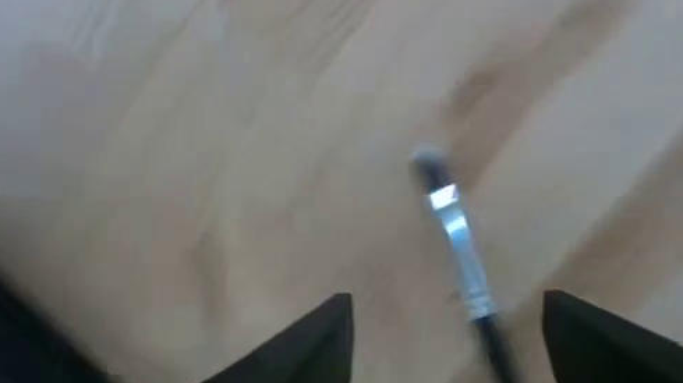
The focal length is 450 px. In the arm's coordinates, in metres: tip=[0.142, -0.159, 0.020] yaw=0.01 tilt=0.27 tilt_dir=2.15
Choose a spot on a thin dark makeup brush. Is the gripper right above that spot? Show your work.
Thin dark makeup brush: at (460, 245)
Spot straight below the gripper: (449, 277)
Error right in the picture ~ 0.003 m
Error up in the picture ~ 0.010 m
Picture right, in the arm's axes = (cos(yaw), sin(yaw)) = (cos(0.01), sin(0.01)) = (1.000, 0.010)
Picture up, in the arm's axes = (-sin(yaw), cos(yaw)) = (-0.010, 1.000)
Move = error right * picture right + error up * picture up = 0.003 * (1.000, 0.010) + 0.010 * (-0.010, 1.000) = (0.003, 0.010) m
New position = tip + move = (0.142, -0.159) + (0.003, 0.010) = (0.145, -0.149) m
Length of the move = sqrt(0.003**2 + 0.010**2) = 0.010 m
Lined up (within 0.02 m)? 0.010 < 0.02, so yes
